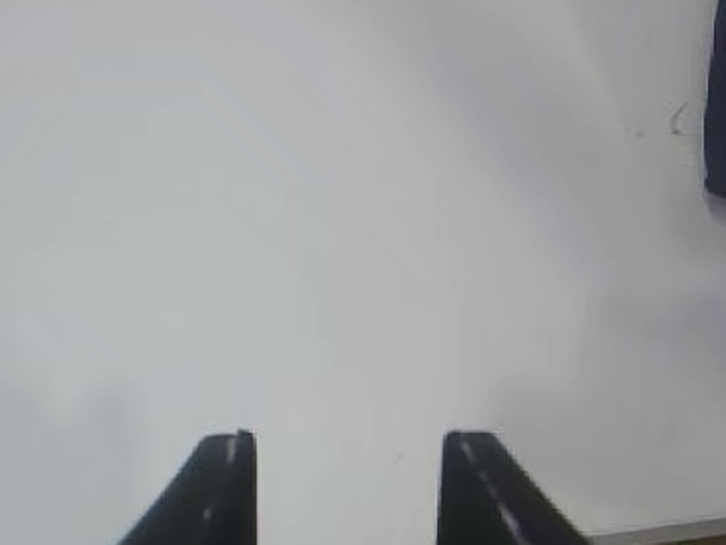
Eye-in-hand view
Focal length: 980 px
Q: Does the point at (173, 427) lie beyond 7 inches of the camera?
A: yes
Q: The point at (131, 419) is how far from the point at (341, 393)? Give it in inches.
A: They're about 3.2 inches apart.
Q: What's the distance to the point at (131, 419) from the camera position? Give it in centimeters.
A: That's 37.9 centimeters.
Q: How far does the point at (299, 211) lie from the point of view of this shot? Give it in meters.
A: The camera is 0.435 meters from the point at (299, 211).
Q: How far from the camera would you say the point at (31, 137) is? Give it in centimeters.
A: I'd estimate 46.7 centimeters.
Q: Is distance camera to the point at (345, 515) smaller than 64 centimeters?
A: yes
